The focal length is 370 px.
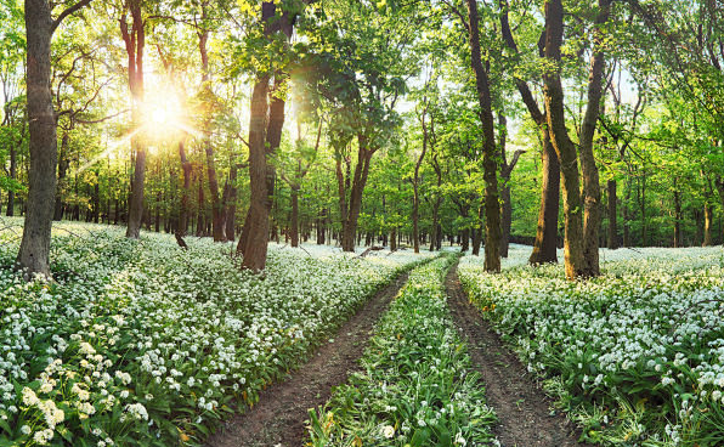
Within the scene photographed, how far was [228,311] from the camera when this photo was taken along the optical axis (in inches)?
303

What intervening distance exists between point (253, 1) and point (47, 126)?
17.6 ft

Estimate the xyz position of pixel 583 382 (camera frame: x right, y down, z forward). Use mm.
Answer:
(2906, 2076, 4787)

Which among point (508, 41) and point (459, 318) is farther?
point (508, 41)

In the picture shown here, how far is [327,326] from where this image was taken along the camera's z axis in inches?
341

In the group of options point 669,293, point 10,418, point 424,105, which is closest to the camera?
point 10,418

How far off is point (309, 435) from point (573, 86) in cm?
1883

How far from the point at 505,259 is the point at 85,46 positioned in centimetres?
2876

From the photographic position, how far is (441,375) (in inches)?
214

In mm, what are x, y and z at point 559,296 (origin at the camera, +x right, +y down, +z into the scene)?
(4586, 1706, 8492)

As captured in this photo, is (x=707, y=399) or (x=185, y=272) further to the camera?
(x=185, y=272)

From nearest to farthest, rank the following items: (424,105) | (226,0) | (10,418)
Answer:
(10,418), (226,0), (424,105)

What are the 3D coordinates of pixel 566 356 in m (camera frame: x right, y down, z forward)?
(3.16, 2.05, 5.64)

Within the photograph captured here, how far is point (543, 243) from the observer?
16.3 metres

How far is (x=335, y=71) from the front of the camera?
21.1ft

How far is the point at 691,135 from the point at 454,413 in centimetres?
2626

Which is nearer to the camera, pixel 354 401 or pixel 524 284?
pixel 354 401

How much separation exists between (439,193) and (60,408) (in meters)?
33.6

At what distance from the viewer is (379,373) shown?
596 cm

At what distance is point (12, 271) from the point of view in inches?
306

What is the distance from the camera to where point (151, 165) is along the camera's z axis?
153 ft

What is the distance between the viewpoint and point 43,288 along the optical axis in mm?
6722

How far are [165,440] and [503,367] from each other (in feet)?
17.8
